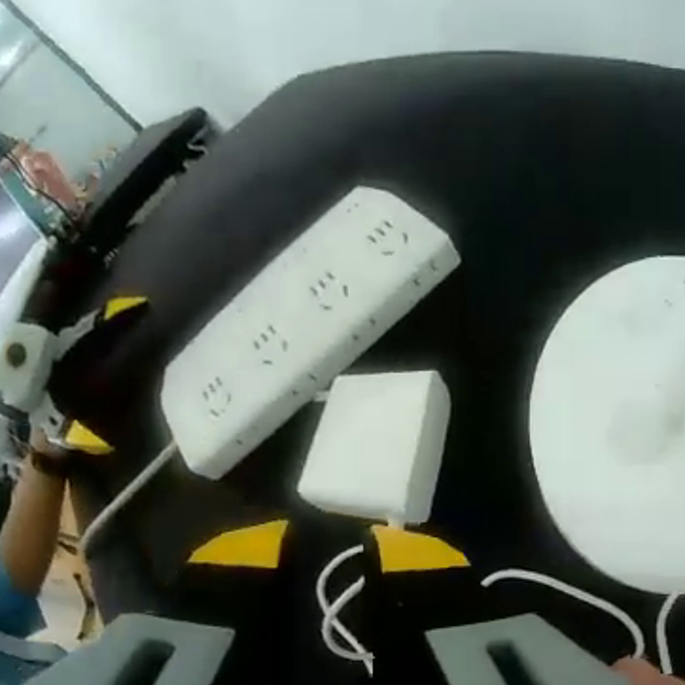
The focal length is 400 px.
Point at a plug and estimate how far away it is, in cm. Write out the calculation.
Location: (379, 443)
Endpoints: (359, 517), (391, 372)
Size in the image = sqrt((391 - 359)^2 + (517 - 372)^2) = 148 px
Physical size: about 6.0 cm
Depth = focal length * physical size / size in the image = 400 * 6.0 / 148 = 16.2 cm
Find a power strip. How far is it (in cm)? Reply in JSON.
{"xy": [309, 318], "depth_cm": 21.7}
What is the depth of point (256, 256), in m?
0.347
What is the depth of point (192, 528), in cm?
22.5
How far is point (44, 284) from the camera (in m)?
0.625
